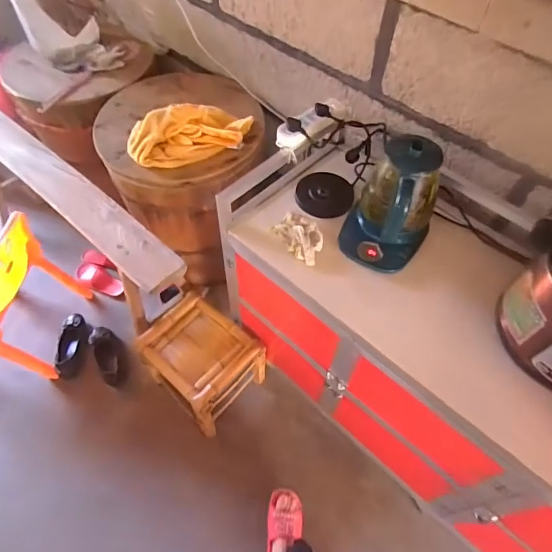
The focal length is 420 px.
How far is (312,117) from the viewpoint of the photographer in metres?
1.02

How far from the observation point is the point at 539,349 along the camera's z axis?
738 mm

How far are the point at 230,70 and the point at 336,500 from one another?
1.47 meters

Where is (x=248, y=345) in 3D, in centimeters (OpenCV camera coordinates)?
(-8.2, 20.4, 124.7)

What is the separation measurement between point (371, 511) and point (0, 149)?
1.66 m

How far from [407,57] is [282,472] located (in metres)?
1.26

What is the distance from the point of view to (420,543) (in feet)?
4.04

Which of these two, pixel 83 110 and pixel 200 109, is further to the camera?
pixel 83 110

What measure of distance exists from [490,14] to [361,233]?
0.47 metres

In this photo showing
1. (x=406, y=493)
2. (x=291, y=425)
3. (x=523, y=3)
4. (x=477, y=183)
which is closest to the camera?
(x=523, y=3)

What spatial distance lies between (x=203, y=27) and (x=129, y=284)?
0.88 m

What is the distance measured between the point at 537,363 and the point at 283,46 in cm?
102.8

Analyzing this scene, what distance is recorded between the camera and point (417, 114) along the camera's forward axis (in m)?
1.02

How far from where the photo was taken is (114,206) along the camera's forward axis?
1.24 metres

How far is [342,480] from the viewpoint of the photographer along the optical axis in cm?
135.5

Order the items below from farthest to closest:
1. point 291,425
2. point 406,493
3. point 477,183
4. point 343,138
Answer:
point 291,425
point 406,493
point 343,138
point 477,183

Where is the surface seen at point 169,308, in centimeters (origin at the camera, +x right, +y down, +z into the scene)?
(-34.8, 10.7, 137.7)

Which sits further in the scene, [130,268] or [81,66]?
[81,66]

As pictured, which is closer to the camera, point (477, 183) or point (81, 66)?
point (477, 183)

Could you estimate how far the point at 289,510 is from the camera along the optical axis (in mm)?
1218

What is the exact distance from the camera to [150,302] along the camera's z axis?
4.530ft

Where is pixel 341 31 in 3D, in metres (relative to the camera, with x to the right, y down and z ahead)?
(0.164, -0.612, 1.058)

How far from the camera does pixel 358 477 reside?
4.409 feet
